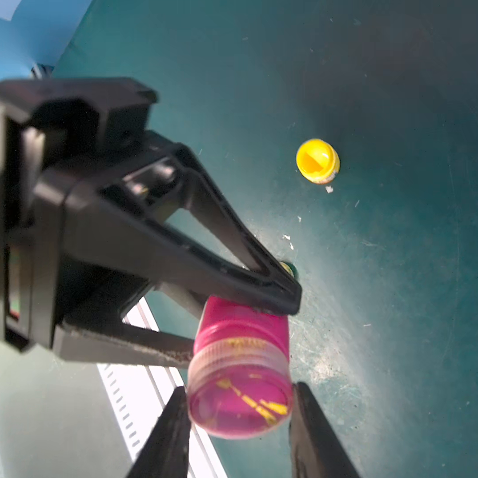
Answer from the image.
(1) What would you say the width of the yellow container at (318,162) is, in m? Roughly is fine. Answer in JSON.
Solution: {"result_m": 0.04}
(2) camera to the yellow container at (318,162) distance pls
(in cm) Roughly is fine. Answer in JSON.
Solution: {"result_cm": 26}
